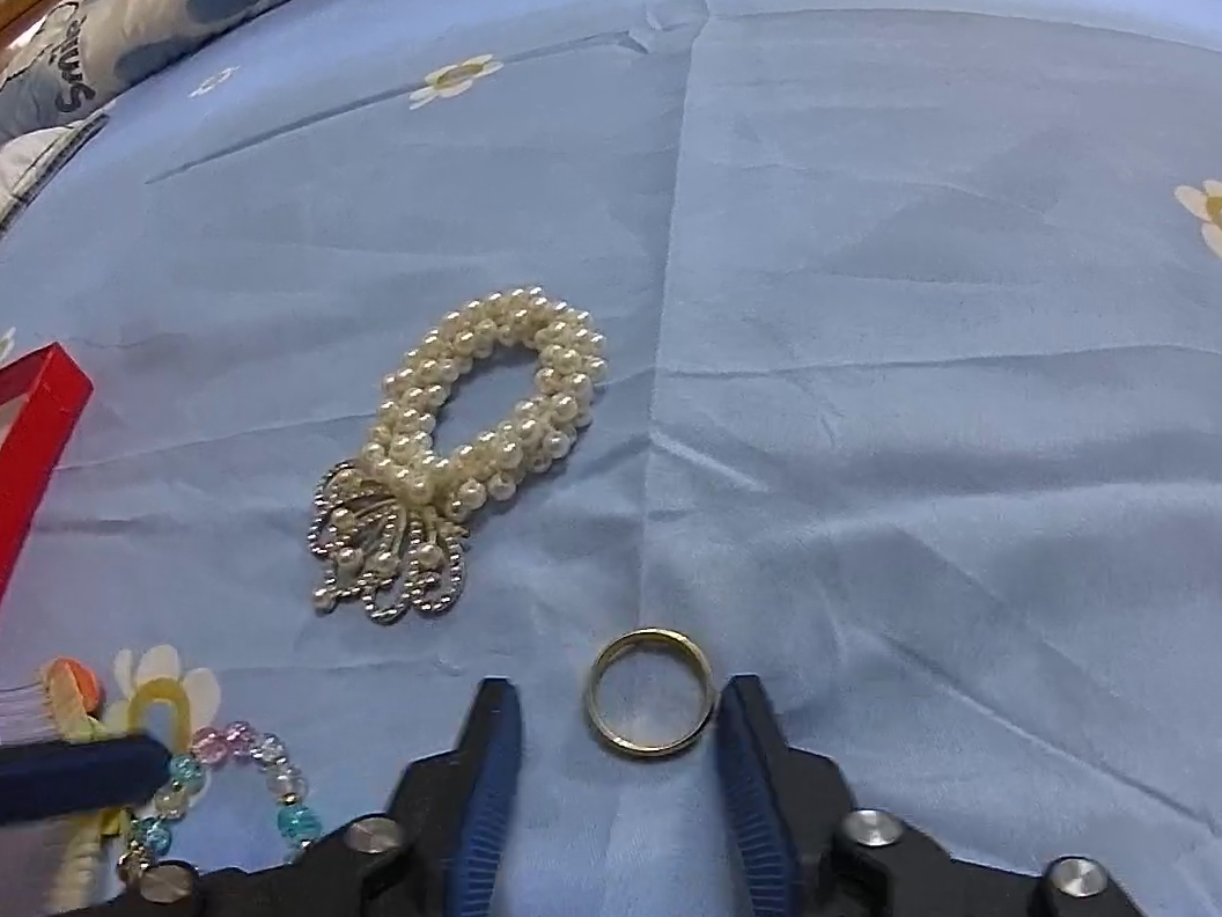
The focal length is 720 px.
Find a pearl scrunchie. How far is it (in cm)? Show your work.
Pixel: (396, 507)
Edge pixels: (326, 611), (564, 302)
Span in the image = sqrt((564 - 326)^2 + (611 - 302)^2) = 390 px
Actual span: about 9.0 cm
Distance from the camera = focal length * actual span / span in the image = 720 * 9.0 / 390 = 16.6 cm
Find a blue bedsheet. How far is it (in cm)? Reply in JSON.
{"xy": [1116, 528], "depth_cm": 11.3}
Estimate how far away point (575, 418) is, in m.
0.15
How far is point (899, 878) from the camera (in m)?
0.07
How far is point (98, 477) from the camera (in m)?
0.20
